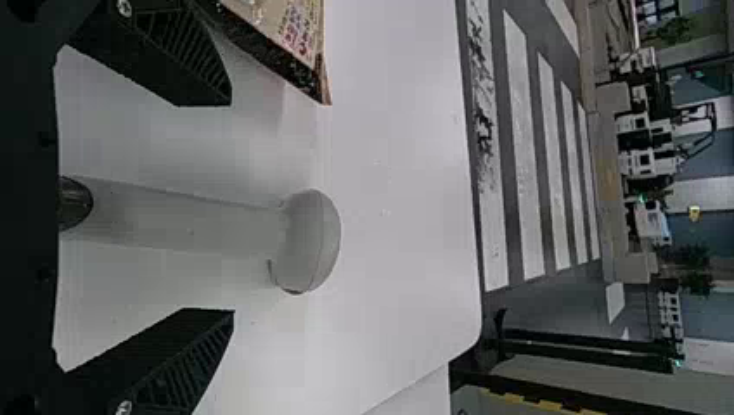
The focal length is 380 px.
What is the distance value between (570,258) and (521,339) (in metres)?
2.054

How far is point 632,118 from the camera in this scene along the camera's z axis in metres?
7.567

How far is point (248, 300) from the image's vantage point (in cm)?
26.7

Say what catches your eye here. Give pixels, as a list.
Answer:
- scanner (305,242)

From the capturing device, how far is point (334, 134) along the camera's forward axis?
34.8 cm

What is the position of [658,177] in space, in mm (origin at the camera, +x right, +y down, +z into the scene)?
(6400, -643, 8346)

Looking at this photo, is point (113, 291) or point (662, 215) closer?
point (113, 291)

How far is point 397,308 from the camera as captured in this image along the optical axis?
395 millimetres

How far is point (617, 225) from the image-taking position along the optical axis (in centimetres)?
623.6

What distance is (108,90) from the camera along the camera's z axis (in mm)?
214

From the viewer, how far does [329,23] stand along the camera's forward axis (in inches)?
14.08

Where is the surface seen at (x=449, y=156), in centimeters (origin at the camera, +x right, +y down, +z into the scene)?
(10.4, -6.7, 51.2)

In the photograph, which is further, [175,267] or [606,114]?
[606,114]

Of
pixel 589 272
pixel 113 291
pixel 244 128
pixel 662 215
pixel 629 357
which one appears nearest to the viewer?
pixel 113 291

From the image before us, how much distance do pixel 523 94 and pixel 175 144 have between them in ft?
11.675

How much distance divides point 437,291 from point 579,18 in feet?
22.701

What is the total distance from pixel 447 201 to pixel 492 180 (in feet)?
7.276

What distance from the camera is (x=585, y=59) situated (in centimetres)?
573.5
